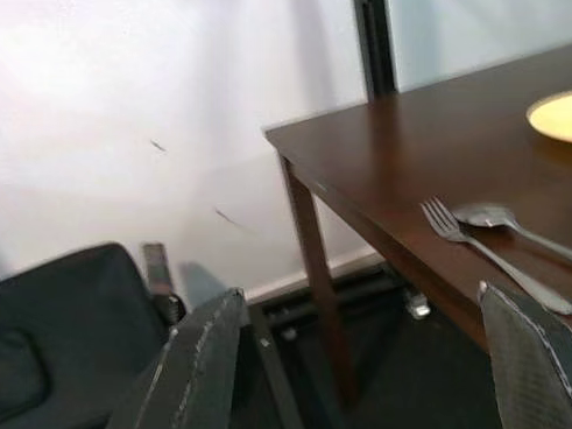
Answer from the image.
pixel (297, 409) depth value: 897 millimetres
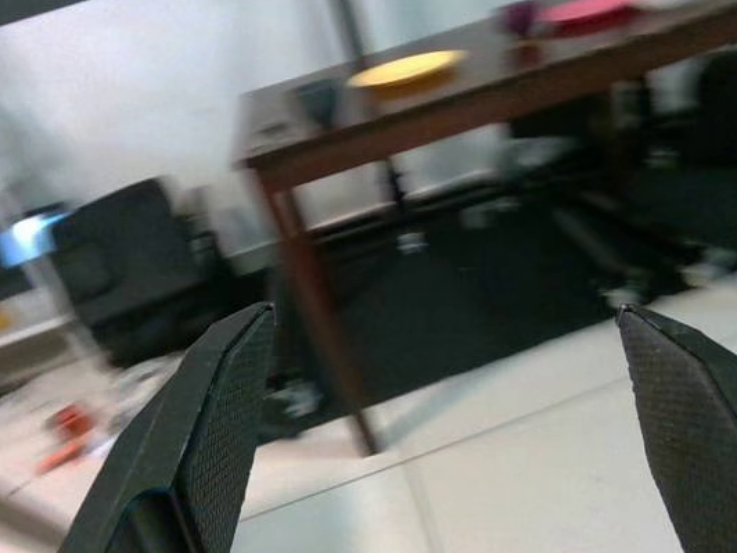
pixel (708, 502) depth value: 82 millimetres
